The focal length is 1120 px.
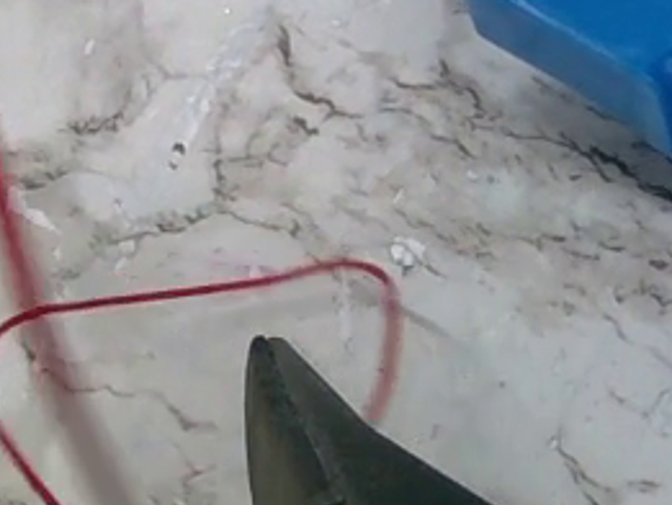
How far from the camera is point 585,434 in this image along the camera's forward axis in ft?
0.75

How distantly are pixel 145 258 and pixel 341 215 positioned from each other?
0.05m

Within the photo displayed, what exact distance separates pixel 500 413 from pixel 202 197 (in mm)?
83

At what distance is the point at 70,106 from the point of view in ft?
0.91

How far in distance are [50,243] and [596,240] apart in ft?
0.41

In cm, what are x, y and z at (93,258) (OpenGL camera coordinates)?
(-5.9, -0.2, -26.5)

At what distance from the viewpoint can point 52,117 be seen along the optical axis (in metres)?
0.28

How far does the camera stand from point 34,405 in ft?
0.86

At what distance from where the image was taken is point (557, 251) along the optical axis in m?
0.24

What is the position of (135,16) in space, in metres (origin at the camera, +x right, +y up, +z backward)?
(-0.051, 0.060, -0.277)

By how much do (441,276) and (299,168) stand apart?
0.135 ft

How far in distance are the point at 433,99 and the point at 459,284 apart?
0.137 ft

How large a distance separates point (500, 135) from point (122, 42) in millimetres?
97

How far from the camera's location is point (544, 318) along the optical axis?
0.23 meters

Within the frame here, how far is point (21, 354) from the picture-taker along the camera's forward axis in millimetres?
265

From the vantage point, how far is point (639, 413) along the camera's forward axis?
0.23 metres

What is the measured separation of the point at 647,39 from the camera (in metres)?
0.18

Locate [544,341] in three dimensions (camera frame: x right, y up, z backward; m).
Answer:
(0.040, -0.018, -0.234)
